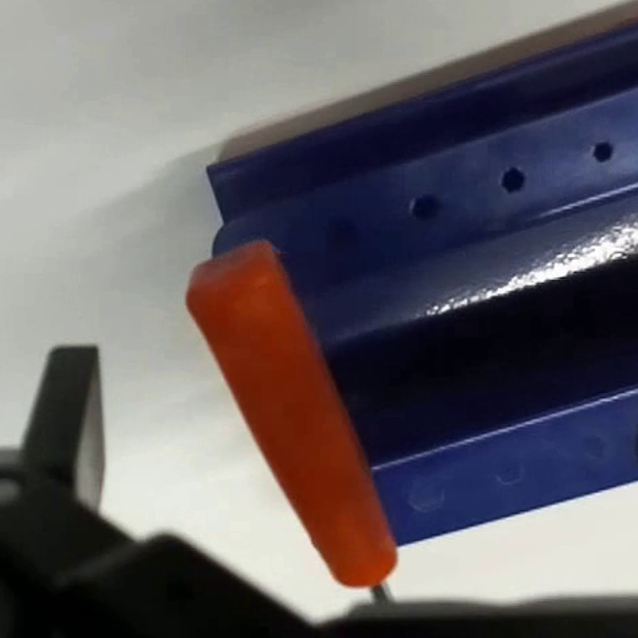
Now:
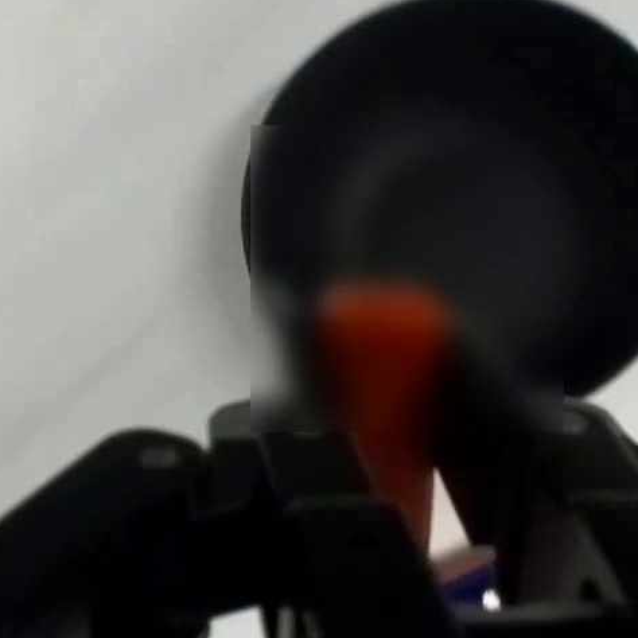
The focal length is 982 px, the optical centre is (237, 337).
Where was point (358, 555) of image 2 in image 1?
on the gripper
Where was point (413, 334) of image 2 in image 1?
moved
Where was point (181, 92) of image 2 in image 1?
out of view
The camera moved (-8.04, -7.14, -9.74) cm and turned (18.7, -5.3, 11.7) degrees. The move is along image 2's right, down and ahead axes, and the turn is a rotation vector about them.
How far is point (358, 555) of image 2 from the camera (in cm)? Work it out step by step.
In image 1: it moves with the camera, so can't triangulate
Estimated depth ≈ 9.5 cm
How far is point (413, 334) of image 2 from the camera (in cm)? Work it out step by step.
In image 1: it moved, so can't triangulate
Estimated depth ≈ 15.6 cm
